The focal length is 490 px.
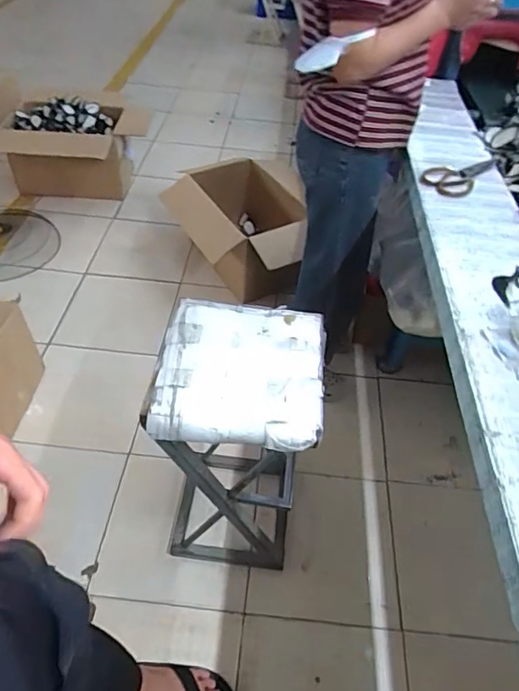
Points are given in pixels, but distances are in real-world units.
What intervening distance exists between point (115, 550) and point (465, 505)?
3.349 feet

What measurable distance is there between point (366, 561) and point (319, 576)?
0.485 ft

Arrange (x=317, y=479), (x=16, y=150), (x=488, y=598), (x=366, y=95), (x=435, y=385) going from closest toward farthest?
(x=366, y=95) → (x=488, y=598) → (x=317, y=479) → (x=435, y=385) → (x=16, y=150)

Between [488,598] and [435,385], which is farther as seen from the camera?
[435,385]

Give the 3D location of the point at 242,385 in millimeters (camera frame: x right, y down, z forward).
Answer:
(-30, 70, 848)

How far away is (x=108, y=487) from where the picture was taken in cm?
145.4

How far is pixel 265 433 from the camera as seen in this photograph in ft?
2.602

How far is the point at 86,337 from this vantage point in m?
2.113

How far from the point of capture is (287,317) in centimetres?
97.1

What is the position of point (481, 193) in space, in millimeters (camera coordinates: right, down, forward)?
(475, -326, 1041)

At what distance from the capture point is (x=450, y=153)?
3.786ft

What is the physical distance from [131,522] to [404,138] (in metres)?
1.225

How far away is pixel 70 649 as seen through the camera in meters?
0.383

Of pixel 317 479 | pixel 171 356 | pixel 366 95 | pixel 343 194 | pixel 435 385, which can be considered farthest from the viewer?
pixel 435 385

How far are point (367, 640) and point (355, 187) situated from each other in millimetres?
1107

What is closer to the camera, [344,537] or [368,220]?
[368,220]

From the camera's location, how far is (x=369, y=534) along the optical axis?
1415 millimetres

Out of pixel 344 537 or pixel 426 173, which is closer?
pixel 426 173

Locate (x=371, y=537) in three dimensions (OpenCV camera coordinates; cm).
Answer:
(32.7, 55.9, 141.4)

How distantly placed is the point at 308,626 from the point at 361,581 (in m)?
0.194

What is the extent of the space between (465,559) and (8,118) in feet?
8.866

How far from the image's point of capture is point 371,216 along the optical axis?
3.856 feet

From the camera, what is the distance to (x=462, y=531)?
4.606 ft
